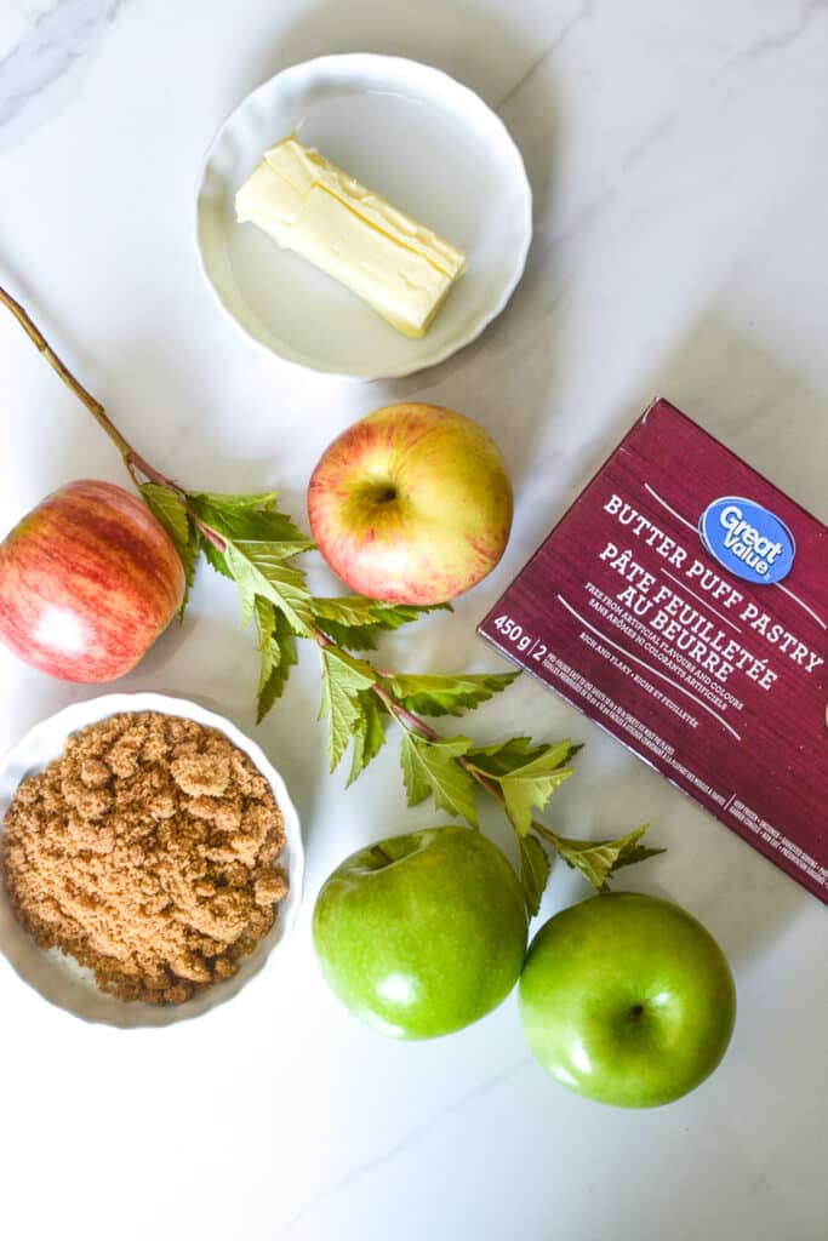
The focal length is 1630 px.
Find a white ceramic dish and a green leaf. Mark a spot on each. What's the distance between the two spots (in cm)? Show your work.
White ceramic dish: at (395, 163), depth ≈ 62.8 cm
Green leaf: at (363, 618), depth ≈ 59.3 cm
Gap across the image ≈ 17.6 cm
Depth gap = 62.8 − 59.3 = 3.5 cm
Distance = √(gap across the image² + depth gap²) = √(17.6² + 3.5²) = 17.9 cm
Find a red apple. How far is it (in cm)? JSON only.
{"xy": [410, 504], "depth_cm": 56.6}
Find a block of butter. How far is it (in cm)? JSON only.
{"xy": [350, 234], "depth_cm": 60.8}
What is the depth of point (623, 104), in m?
0.629
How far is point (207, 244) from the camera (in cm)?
61.5
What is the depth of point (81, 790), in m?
0.596
